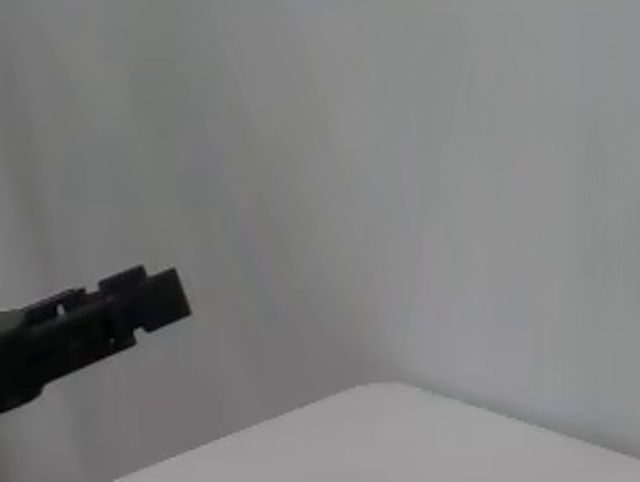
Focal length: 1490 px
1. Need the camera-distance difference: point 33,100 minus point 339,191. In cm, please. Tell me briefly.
Something like 31.7 cm.
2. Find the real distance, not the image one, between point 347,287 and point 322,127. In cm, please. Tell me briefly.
approx 10.4 cm
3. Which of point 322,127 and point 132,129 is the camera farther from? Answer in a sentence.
Point 132,129 is further.
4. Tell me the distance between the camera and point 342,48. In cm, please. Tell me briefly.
Depth: 85.9 cm.
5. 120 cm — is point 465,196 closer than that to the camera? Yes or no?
yes
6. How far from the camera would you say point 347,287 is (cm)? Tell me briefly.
Around 93.4 cm.
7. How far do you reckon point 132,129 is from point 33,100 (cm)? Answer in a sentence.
It comes to 15.5 cm.
